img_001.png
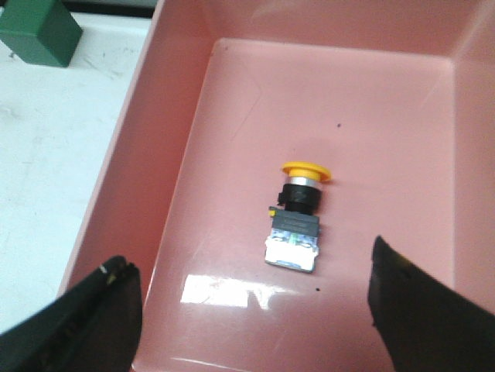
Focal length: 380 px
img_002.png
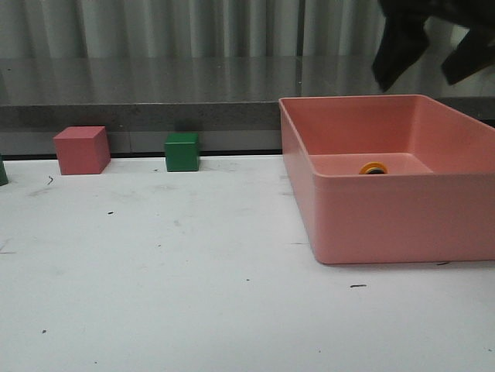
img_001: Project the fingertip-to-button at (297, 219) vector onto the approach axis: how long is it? Something like 14.5 cm.
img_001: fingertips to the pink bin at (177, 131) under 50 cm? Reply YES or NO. YES
